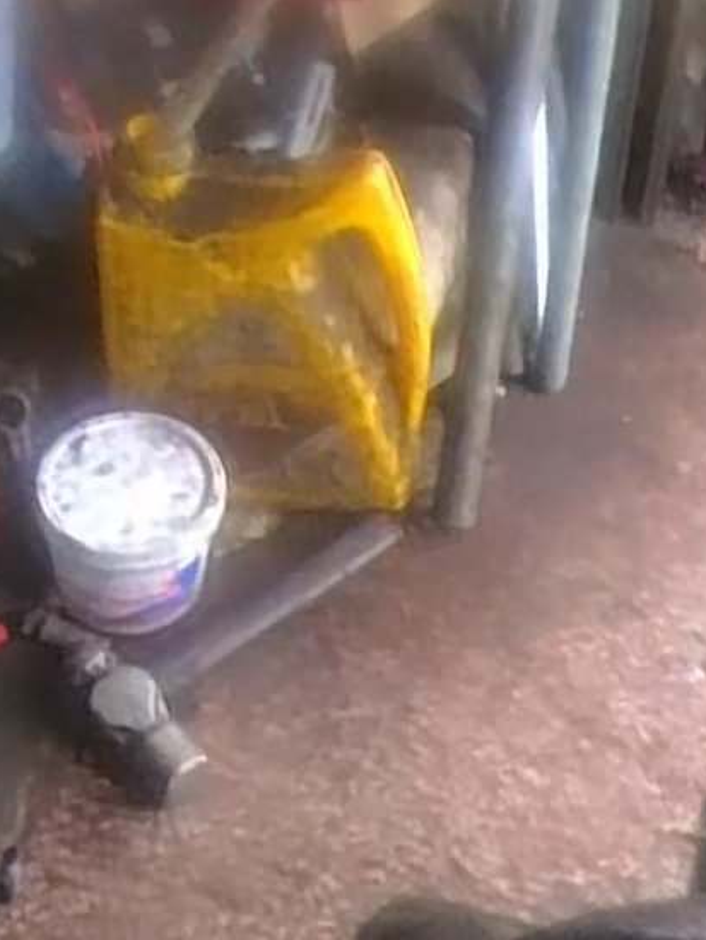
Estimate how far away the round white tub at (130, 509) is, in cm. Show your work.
Edge pixels: (130, 409), (130, 636)
Real size ≈ 15.5 cm
Apparent size = 636 - 409 = 227 px
Focal length ≈ 1370 px
Distance = focal length * real size / apparent size = 1370 * 15.5 / 227 = 93.5 cm
